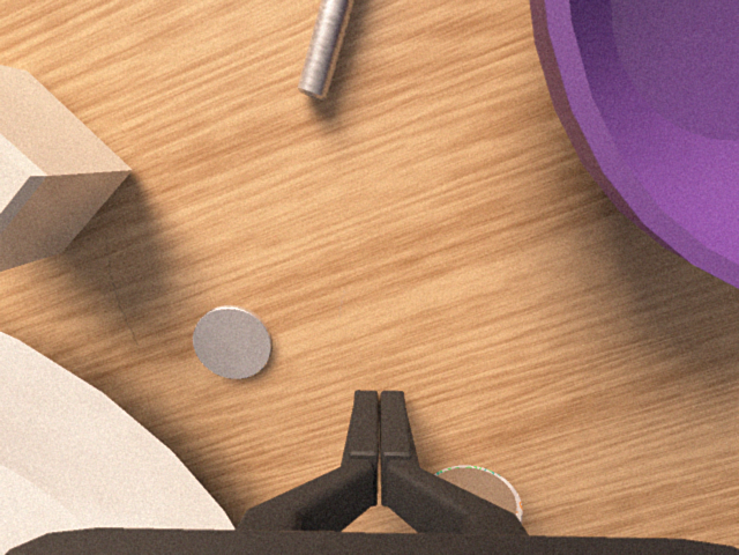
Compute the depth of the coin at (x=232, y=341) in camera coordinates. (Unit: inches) 4.2 in
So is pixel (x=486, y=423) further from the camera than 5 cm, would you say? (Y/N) Y
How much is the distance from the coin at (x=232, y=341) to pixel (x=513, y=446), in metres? 0.083 m
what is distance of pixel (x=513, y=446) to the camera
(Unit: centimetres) 11.8 cm
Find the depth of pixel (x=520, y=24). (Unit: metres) 0.088 m
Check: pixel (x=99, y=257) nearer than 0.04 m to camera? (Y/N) N
